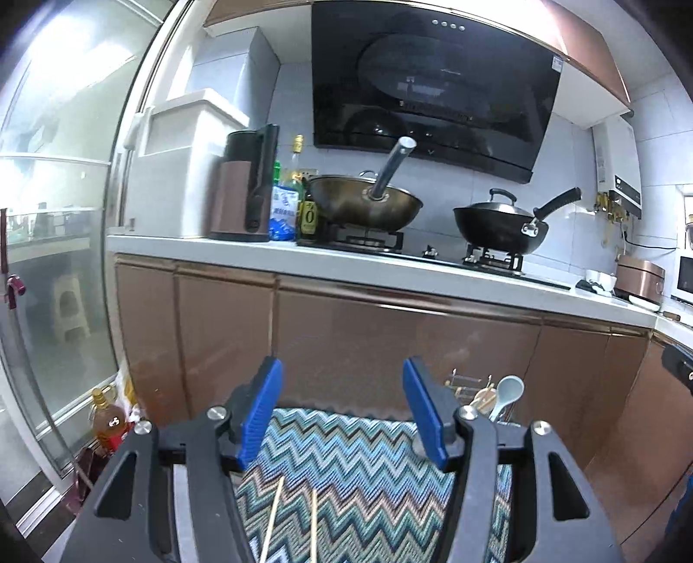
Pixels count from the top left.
Question: which is nearer, the surface at (302,196) or the surface at (286,231)
Answer: surface at (286,231)

Question: From where this photo was taken, how far away is the surface at (446,356) in m? Just the number.
Answer: 0.494

Question: Estimate the camera's range to the surface at (130,396). (Unit: m) Just the number.
Answer: 0.666

Question: Is the surface at (452,157) out past 0.4 m from the camera? Write 1 for yes and 0 for no.
Answer: 1

Question: Using depth, how far is the surface at (302,196) from the surface at (446,356) in m? Just the number.
Answer: 0.692

Question: How far is the surface at (266,302) away from the surface at (130,396) in m? Just the number.
Answer: 0.719

